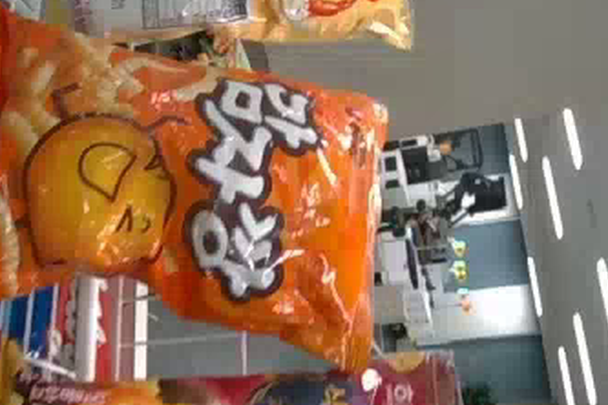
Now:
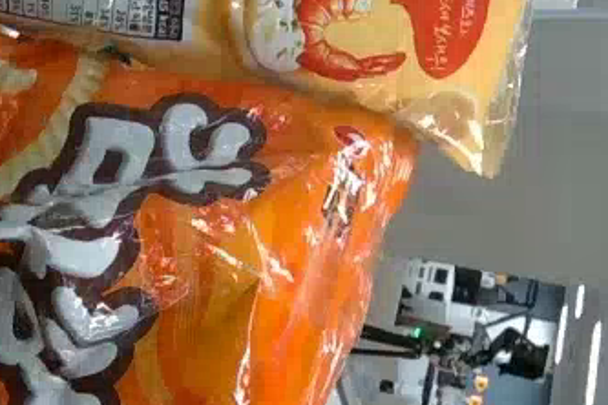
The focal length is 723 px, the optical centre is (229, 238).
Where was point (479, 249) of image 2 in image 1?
[420, 121]
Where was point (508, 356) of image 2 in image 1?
[472, 199]
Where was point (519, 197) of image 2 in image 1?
[439, 65]
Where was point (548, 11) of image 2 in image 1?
out of view
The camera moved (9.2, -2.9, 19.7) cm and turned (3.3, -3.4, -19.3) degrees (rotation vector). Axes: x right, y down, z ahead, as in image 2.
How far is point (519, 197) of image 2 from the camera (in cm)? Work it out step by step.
Same point in image 1: (439, 65)
Lens distortion: small
Corrected for the turn = (439, 65) rotated by (-3.3, 3.4, 19.3) degrees = (523, 191)
Shift in y = 191 − 197 = -6 px, too small to triangulate
Depth ≈ 177.0 cm
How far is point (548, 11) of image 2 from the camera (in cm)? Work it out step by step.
Same point in image 1: out of view, so can't triangulate
Depth ≈ 153.5 cm
